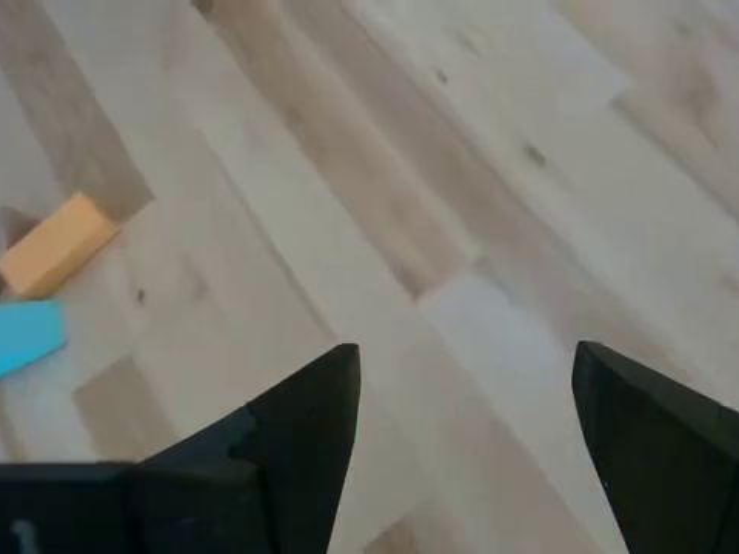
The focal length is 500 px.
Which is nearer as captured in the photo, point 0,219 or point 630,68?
point 630,68

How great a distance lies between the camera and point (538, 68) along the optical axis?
28.5 centimetres

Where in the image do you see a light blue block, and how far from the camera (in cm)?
(13, 339), 28.2 cm

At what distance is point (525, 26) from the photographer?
0.30 m

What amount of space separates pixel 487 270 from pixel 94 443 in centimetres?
22.1

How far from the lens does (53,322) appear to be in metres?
0.29

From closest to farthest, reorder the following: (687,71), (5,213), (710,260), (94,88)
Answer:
(710,260) < (687,71) < (5,213) < (94,88)

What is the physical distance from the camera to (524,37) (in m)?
0.29

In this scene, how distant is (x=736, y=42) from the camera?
263 millimetres

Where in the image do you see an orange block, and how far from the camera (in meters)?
[60,245], 0.296 meters

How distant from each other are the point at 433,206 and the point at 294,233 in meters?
0.08

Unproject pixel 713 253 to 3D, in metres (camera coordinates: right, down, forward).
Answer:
(0.171, -0.012, 0.230)

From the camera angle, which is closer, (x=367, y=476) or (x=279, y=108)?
(x=367, y=476)

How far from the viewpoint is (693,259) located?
232 millimetres

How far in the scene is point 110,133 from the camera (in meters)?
0.34

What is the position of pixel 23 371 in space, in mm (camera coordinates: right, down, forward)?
(-189, 52, 292)

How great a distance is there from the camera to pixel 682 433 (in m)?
0.06

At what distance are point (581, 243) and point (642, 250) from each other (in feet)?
0.10

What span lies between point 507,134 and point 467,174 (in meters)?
0.03
